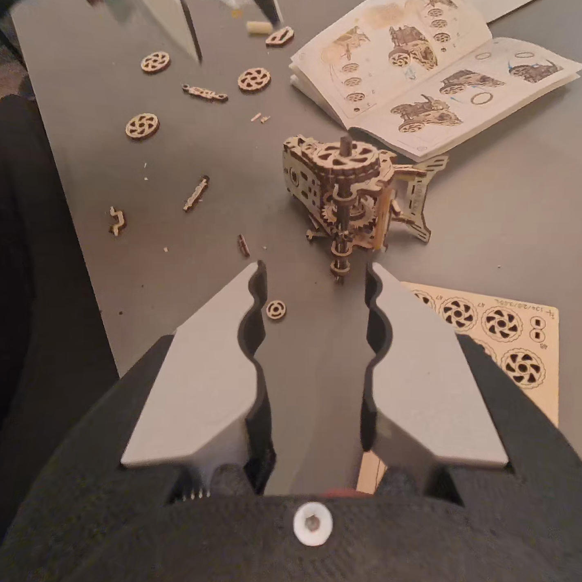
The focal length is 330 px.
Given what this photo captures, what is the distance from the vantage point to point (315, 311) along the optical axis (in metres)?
0.213

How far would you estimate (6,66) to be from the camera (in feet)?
6.364

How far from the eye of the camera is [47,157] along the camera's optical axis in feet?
1.121

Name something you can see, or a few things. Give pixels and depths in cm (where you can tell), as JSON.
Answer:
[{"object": "small ring", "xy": [276, 310]}, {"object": "sheet", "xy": [519, 350], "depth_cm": 17.2}, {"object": "model", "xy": [349, 197], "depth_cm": 17.0}]

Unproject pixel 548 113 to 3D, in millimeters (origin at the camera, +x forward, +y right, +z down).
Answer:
(241, 201, -137)

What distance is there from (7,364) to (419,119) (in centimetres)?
33.2

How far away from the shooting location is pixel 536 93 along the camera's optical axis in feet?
0.748

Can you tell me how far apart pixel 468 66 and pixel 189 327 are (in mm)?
314

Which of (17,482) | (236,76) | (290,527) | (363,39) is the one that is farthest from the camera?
(236,76)

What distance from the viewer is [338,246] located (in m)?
0.195

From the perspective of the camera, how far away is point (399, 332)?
9.1cm

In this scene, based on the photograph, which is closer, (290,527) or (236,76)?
(290,527)

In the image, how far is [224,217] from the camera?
0.865ft

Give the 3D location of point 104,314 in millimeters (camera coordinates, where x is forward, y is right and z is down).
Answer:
(246, -130, 17)

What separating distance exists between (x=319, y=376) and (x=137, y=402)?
0.133 m

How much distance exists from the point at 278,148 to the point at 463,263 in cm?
17.8

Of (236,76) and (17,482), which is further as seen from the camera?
(236,76)

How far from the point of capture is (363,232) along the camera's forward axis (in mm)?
207
